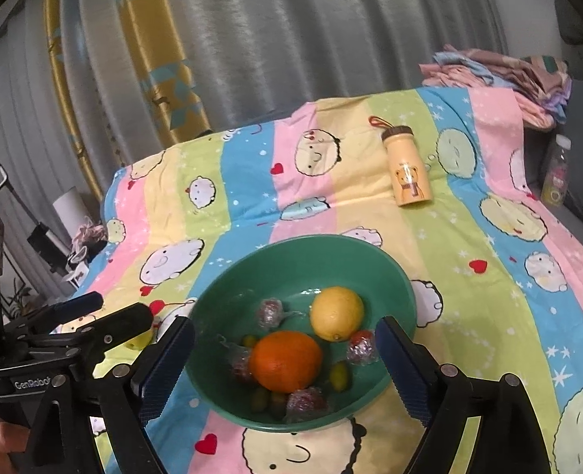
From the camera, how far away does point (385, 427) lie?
151mm

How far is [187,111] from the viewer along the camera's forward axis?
856 millimetres

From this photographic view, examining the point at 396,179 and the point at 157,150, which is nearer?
the point at 396,179

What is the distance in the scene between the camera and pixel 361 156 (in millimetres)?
458

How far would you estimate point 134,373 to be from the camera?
64 millimetres

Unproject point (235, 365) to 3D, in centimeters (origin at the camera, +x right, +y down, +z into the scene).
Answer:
(-5.4, 12.3, 21.4)

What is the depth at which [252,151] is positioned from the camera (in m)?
0.515

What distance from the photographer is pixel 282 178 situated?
49.6 cm

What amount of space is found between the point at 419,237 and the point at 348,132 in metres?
0.253

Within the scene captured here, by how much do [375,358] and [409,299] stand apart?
0.068 meters

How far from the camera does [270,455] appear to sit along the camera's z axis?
15.4 centimetres

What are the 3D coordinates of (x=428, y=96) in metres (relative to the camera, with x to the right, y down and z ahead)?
(0.301, -0.313, 0.426)

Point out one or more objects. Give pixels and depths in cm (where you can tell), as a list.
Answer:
- yellow bear-print bottle [410, 167]: 38.0 cm
- jar [556, 172]
- green bowl [247, 272]: 28.3 cm
- lemon [336, 313]: 22.3 cm

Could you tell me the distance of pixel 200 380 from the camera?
17.3cm

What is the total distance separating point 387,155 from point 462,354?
359mm

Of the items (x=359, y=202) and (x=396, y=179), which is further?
(x=359, y=202)

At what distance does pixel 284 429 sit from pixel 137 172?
72.5 centimetres

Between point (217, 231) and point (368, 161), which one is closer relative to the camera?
point (368, 161)
